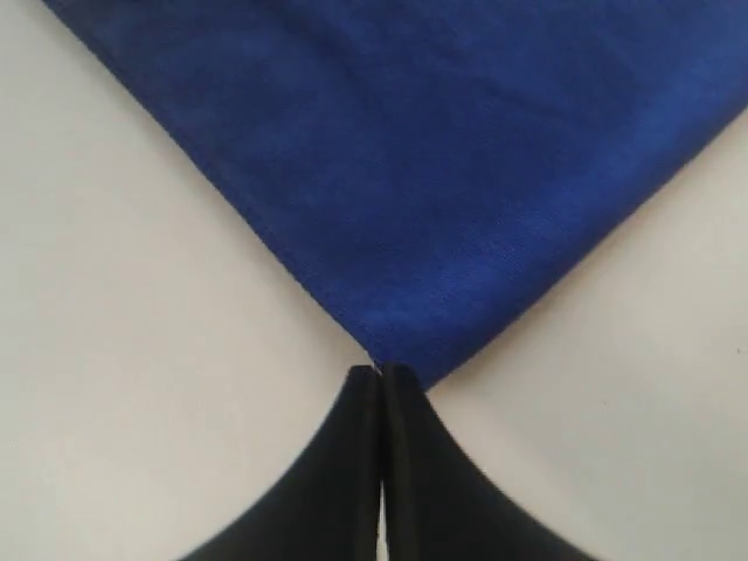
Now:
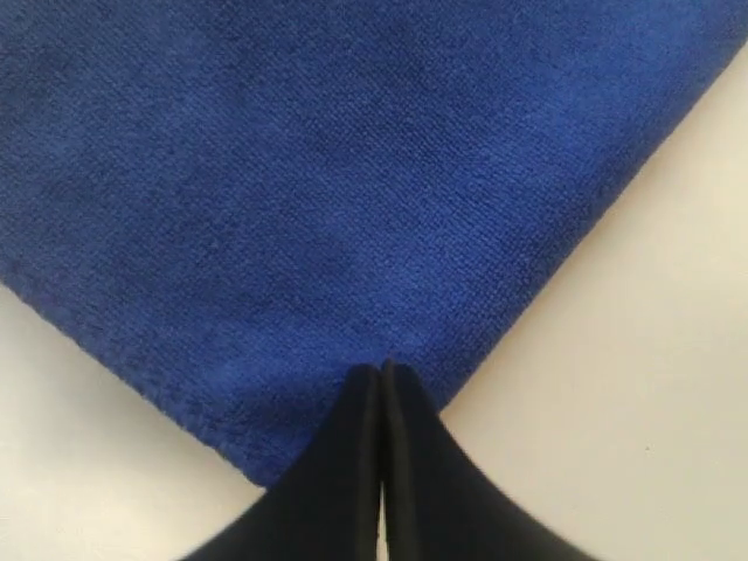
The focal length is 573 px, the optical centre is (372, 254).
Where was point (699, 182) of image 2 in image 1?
[640, 248]
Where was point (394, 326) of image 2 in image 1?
[458, 305]
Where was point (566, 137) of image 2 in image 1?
[558, 215]
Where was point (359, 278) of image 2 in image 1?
[441, 279]
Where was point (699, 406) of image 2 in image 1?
[635, 380]
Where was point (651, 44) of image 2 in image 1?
[609, 170]
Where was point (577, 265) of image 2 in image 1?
[565, 289]
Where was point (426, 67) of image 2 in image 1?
[484, 173]
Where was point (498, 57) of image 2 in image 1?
[523, 171]
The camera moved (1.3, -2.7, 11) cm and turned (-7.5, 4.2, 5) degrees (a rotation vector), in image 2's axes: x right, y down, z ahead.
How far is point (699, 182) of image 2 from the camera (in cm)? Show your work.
Match in image 1: (640, 248)
Lens distortion: small
With the camera's turn undone = (640, 248) rotated by (7.5, -4.2, -5) degrees = (589, 153)
Shift in x = 589 - 699 = -110 px
Pixels from centre = 589 - 372 = 217 px
Depth = (focal length * move right - pixels from centre * move ahead) / shift = (573 * 1.3 - 217 * 11) / (-110) = (744.9 - 2387) / (-110) = -1642.1 / (-110) = 14.9 cm
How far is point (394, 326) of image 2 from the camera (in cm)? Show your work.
Match in image 1: (458, 305)
Lens distortion: small
With the camera's turn undone = (458, 305) rotated by (7.5, -4.2, -5) degrees = (416, 224)
Shift in y = 224 - 326 = -102 px
Pixels from centre = 224 - 254 = -30 px
Depth = (focal length * move down - pixels from centre * move ahead) / shift = (573 * (-2.7) - (-30) * 11) / (-102) = (-1547.1 - (-330)) / (-102) = -1217.1 / (-102) = 11.9 cm
